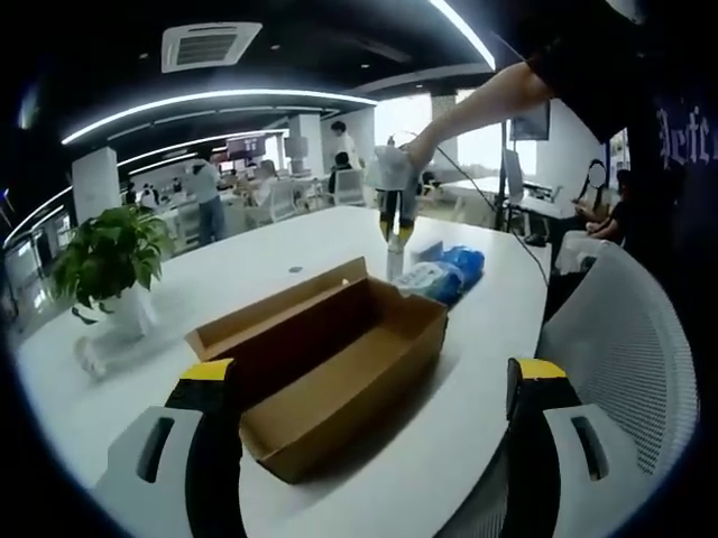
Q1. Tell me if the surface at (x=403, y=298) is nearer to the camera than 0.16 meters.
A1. No.

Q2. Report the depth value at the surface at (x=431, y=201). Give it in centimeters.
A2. 395.5 centimeters.

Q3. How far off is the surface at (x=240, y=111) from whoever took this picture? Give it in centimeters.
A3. 428.6 centimeters.

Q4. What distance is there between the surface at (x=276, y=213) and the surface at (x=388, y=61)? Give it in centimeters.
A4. 375.8 centimeters.

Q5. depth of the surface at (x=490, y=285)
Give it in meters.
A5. 0.513 meters.

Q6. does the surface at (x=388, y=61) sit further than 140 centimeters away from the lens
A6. Yes.

